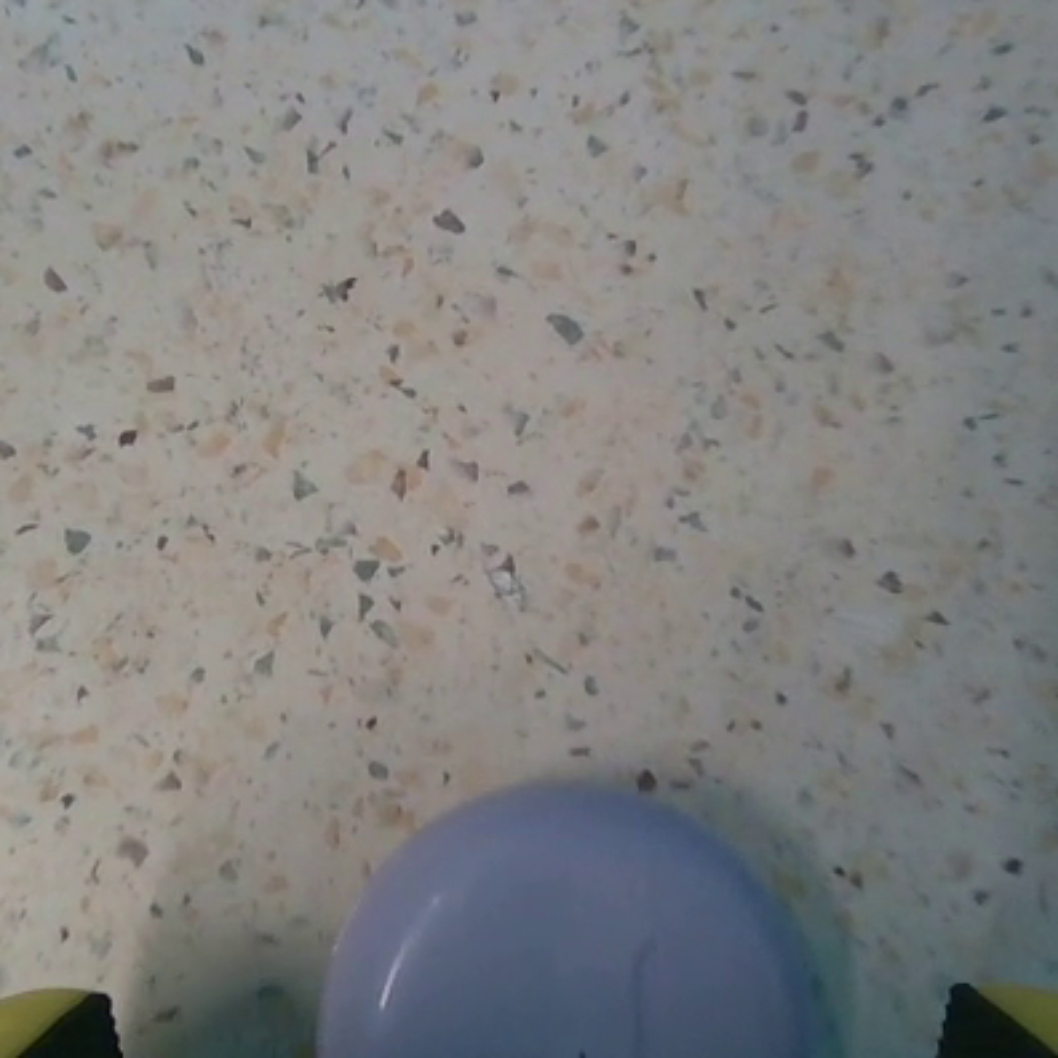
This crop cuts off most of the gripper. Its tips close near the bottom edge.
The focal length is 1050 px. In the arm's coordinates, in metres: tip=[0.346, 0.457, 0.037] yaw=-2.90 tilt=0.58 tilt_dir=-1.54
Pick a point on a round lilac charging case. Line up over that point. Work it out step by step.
Round lilac charging case: pixel (573, 1029)
Going straight down, the gripper lands at: (518, 1024)
Gap right in the image ≈ 0.005 m
Gap up in the image ≈ 0.000 m
Image right, in the arm's axes = (cos(yaw), sin(yaw)) = (cos(-2.90), sin(-2.90)) = (-0.971, -0.239)
Image up, in the arm's axes = (-sin(yaw), cos(yaw)) = (0.239, -0.971)
Move = gap right × image right + gap up × image up = 0.005 × (-0.971, -0.239) + 0.000 × (0.239, -0.971) = (-0.005, -0.001) m
Goal = tip + move = (0.346, 0.457) + (-0.005, -0.001) = (0.341, 0.456) m
Distance to move = √((-0.005)² + (-0.001)²) = 0.005 m
Lined up already (within 0.02 m)? 0.005 < 0.02, so yes
